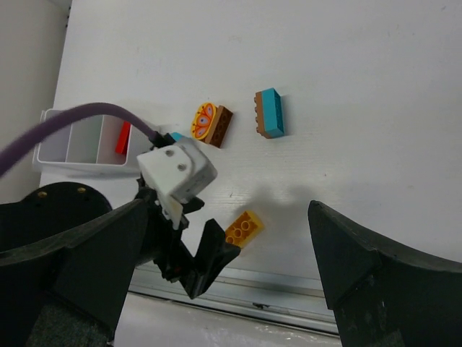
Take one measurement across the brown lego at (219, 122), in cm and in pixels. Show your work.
True size ≈ 6.3 cm
Edges: (211, 145), (225, 108)
Size in the image = √((225 − 211)² + (145 − 108)²) = 40 px
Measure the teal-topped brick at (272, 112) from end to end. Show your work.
True size ≈ 6.9 cm
Edges: (270, 88), (274, 136)
Size in the image = √((274 − 270)² + (136 − 88)²) = 48 px
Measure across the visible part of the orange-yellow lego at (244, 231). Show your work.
True size ≈ 3.6 cm
Edges: (234, 221), (252, 239)
Size in the image = √((252 − 234)² + (239 − 221)²) = 25 px
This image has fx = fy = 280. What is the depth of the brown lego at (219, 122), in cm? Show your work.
Depth = focal length × true size ÷ size in the image = 280 × 6.3 ÷ 40 = 44.1 cm
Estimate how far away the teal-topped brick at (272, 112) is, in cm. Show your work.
Depth = focal length × true size ÷ size in the image = 280 × 6.9 ÷ 48 = 40.2 cm
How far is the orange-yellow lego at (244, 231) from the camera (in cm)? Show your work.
Depth = focal length × true size ÷ size in the image = 280 × 3.6 ÷ 25 = 40.3 cm
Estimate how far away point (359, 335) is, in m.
0.088
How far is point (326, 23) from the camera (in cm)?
42.1
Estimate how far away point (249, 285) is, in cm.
40.9
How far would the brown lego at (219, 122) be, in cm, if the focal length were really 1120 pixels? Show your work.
Depth = focal length × true size ÷ size in the image = 1120 × 6.3 ÷ 40 = 176.4 cm
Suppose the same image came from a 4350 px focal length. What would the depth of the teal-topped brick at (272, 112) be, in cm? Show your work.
Depth = focal length × true size ÷ size in the image = 4350 × 6.9 ÷ 48 = 625.3 cm
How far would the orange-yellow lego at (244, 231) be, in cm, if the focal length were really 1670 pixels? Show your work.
Depth = focal length × true size ÷ size in the image = 1670 × 3.6 ÷ 25 = 240.5 cm
